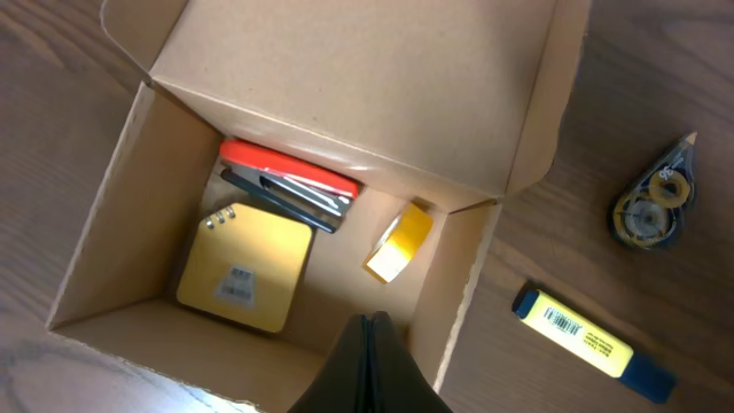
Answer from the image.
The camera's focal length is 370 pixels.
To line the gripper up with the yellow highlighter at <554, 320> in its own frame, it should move 13.3 cm to the right and 11.1 cm down.
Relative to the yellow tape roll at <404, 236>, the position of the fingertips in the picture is lower.
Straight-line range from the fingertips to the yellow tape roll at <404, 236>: 14.2 cm.
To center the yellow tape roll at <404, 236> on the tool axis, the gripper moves 2.5 cm to the right and 4.4 cm down.
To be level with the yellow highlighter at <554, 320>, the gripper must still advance 13.2 cm.
